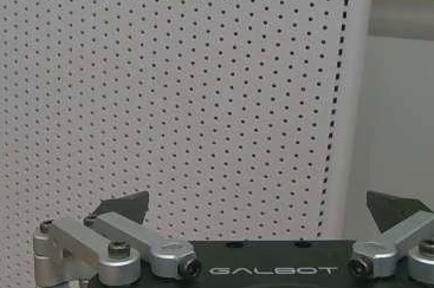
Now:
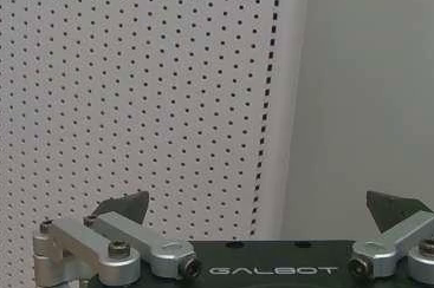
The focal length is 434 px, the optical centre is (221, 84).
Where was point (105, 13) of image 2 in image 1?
[180, 117]
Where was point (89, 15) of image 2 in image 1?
[164, 118]
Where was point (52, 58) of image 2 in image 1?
[131, 154]
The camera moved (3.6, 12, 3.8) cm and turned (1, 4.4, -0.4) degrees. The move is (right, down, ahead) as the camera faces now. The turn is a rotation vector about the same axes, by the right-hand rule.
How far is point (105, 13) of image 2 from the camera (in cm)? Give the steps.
Match in image 1: (180, 117)
Lens distortion: small
Without the rotation = (180, 117) rotated by (-1, -4.4, 0.4) degrees = (146, 125)
Disparity in y = 125 - 13 = 112 px
Pixels from centre = 125 - 84 = 41 px
Depth = (focal length * move down - pixels from centre * move ahead) / disparity = (434 * 12 - 41 * 3.8) / 112 = (5208 - 155.8) / 112 = 5052.2 / 112 = 45.1 cm
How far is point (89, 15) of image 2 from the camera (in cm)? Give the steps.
Match in image 1: (164, 118)
Lens distortion: small
Without the rotation = (164, 118) rotated by (-1, -4.4, 0.4) degrees = (129, 126)
Disparity in y = 126 - 15 = 111 px
Pixels from centre = 126 - 84 = 42 px
Depth = (focal length * move down - pixels from centre * move ahead) / disparity = (434 * 12 - 42 * 3.8) / 111 = (5208 - 159.6) / 111 = 5048.4 / 111 = 45.5 cm
